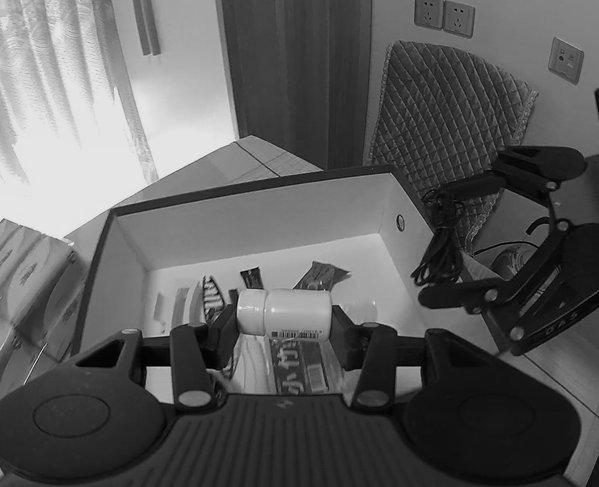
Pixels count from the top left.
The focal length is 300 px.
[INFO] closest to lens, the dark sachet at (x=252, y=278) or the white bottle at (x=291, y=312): the white bottle
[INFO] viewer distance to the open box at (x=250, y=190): 32.8 cm
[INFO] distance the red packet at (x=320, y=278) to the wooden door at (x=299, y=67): 53.6 cm
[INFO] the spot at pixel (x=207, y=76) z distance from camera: 58.3 cm
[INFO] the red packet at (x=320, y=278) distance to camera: 34.7 cm
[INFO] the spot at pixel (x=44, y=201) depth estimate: 99.1 cm
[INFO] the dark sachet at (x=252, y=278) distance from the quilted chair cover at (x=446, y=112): 65.7 cm
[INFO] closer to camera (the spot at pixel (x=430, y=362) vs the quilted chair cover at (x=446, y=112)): the spot at pixel (x=430, y=362)
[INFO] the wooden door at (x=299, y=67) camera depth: 63.2 cm
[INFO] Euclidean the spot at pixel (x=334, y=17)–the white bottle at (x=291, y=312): 77.0 cm
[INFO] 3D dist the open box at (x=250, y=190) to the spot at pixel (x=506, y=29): 72.8 cm
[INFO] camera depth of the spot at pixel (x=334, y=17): 61.1 cm
